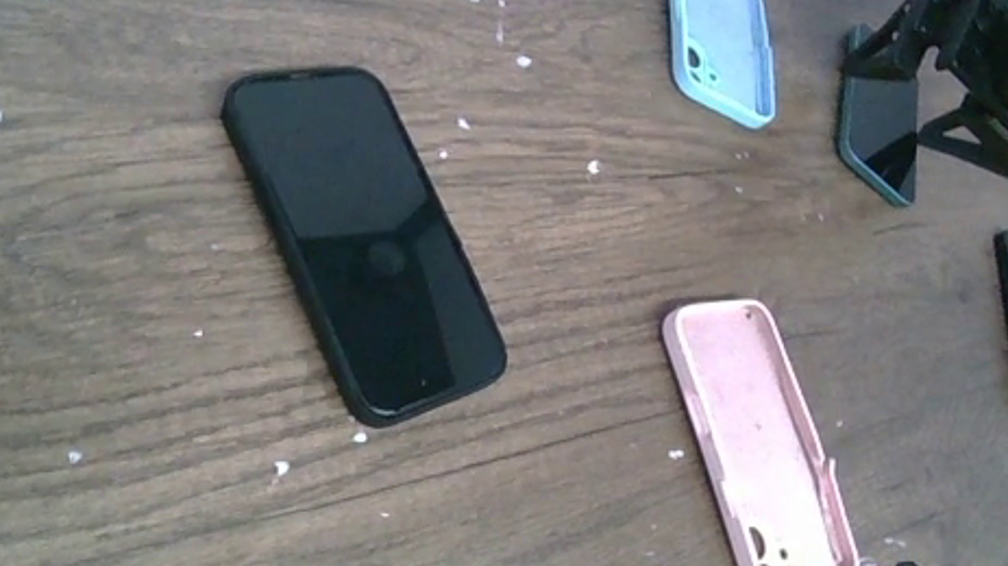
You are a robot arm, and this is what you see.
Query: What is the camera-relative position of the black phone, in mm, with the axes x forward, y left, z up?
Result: (344, 47, 29)
